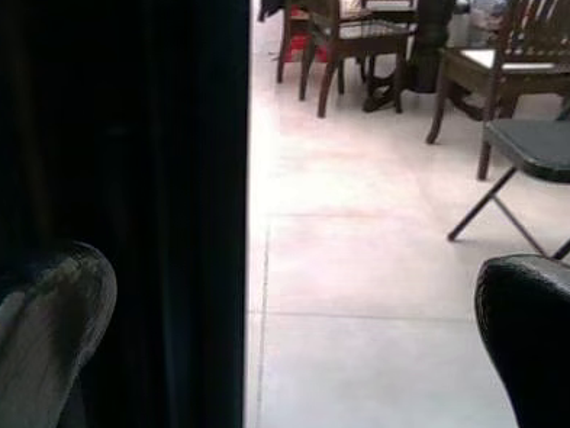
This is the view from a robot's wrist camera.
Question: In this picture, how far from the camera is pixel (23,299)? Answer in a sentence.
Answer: Pixel (23,299) sits about 0.069 m away.

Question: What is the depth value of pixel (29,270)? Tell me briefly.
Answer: Looks like 0.076 m.

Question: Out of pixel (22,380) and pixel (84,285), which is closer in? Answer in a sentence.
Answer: Pixel (22,380) sits closer.

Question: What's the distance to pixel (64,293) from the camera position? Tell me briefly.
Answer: Estimated at 0.081 m.

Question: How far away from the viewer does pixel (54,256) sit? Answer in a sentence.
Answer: It's 0.083 m away.

